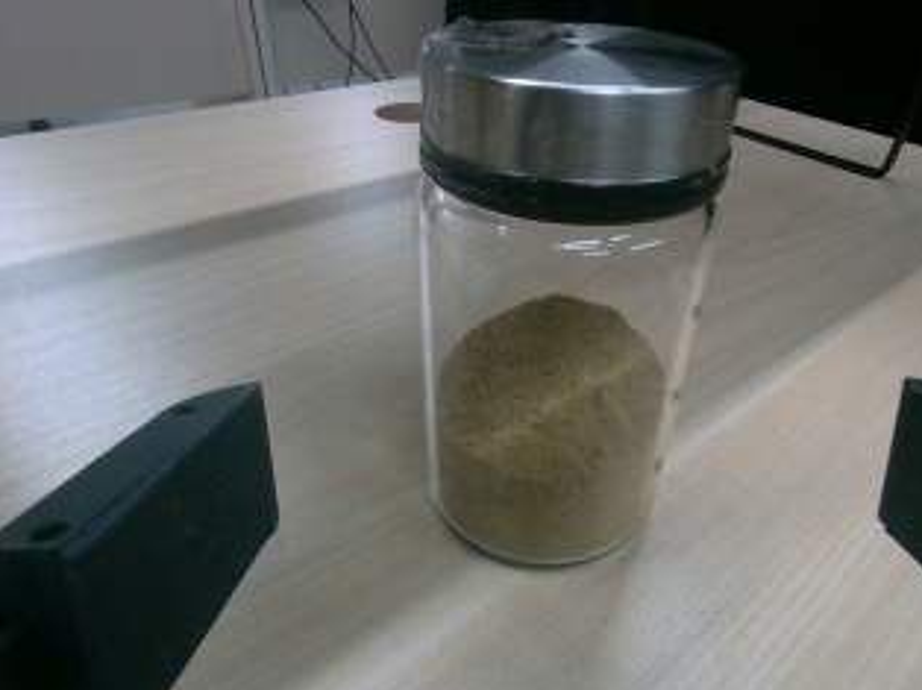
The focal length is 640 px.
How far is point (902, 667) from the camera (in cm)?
14.2
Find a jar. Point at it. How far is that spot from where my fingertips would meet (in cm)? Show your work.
Where the fingertips would meet: at (579, 395), depth ~ 11.4 cm
Jar: at (579, 110), depth ~ 10.8 cm
Forward = object depth - fingertip depth = 10.8 - 11.4 = -0.6 cm
Right of the fingertips ~ 0.0 cm
Down from the fingertips ~ -4.9 cm
Distance = sqrt(forward**2 + right**2 + down**2) = sqrt((-0.6)**2 + 0.0**2 + (-4.9)**2) = 4.9 cm
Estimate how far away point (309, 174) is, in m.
0.368
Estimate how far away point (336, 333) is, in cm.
23.8
